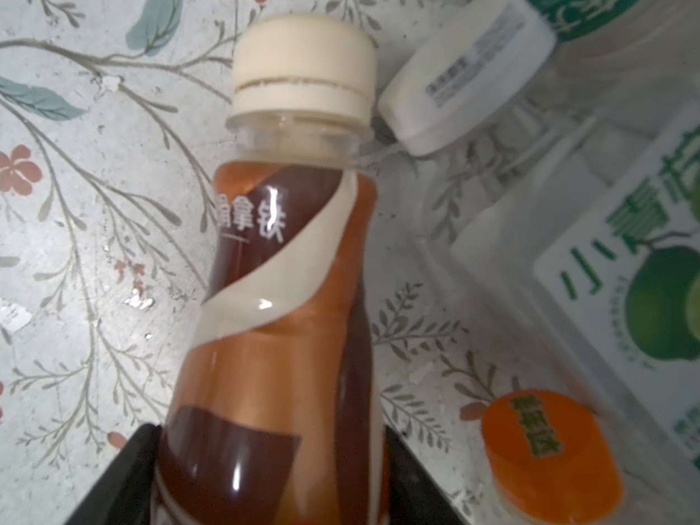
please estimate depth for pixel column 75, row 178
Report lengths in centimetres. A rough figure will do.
about 10 centimetres
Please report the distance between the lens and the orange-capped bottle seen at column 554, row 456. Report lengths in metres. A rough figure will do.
about 0.12 metres
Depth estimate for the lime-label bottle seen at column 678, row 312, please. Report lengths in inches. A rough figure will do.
about 5 inches
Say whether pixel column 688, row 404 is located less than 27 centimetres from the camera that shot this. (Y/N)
Y
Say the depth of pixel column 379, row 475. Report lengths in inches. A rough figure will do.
about 3 inches
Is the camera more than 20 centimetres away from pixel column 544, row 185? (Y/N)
N
